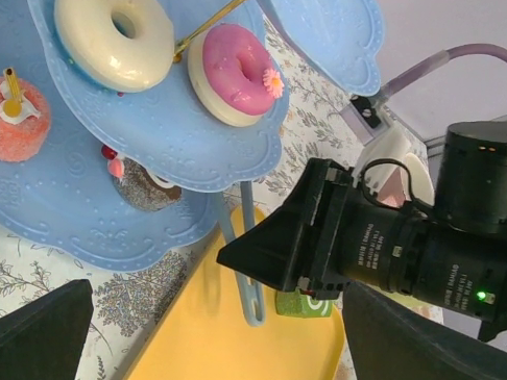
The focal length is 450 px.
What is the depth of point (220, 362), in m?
0.40
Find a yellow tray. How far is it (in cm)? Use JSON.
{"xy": [214, 362], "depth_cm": 39.4}
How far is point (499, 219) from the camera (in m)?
0.25
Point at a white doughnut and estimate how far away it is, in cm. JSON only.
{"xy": [125, 56], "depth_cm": 22.3}
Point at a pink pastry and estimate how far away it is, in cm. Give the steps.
Pixel: (236, 77)
Edge pixels: (205, 33), (260, 115)
Size in pixels = √((260 − 205)² + (115 − 33)²) = 99 px
Physical size ≈ 6.1 cm
Depth = focal length × physical size / size in pixels = 450 × 6.1 / 99 = 27.7 cm
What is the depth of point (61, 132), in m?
0.33
